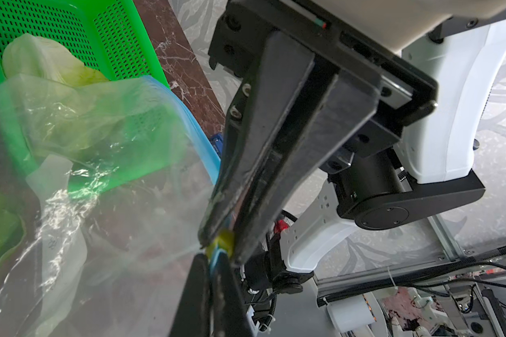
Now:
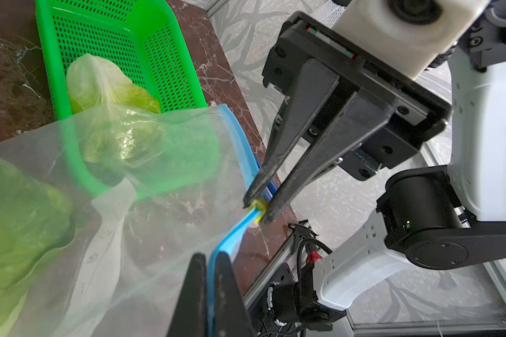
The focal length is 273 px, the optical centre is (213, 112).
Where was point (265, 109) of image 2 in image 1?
[227, 87]
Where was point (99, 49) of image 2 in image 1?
[41, 28]
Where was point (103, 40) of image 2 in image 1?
[45, 18]
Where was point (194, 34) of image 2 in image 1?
[149, 10]
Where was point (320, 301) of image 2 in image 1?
[289, 269]
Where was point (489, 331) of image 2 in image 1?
[428, 269]
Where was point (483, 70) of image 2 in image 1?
[440, 41]
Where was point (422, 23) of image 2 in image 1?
moved
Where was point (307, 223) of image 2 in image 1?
hidden
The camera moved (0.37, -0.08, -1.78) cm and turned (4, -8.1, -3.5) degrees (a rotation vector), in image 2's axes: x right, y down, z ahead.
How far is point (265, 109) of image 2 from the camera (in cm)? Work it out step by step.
In image 1: (227, 87)
Lens distortion: small
With the camera's turn undone = (227, 87) rotated by (-4, 8.1, 3.5) degrees = (267, 108)
Parallax in x = 267 - 265 = 2 px, too small to triangulate
Estimated depth ≈ 89.4 cm
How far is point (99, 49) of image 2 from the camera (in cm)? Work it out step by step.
In image 1: (41, 28)
Lens distortion: small, but non-square pixels can throw off triangulation
Estimated depth ≈ 50.7 cm
